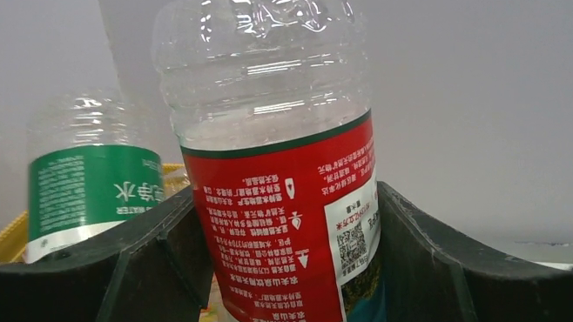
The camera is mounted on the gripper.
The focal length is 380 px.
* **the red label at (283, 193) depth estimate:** 0.09 m.
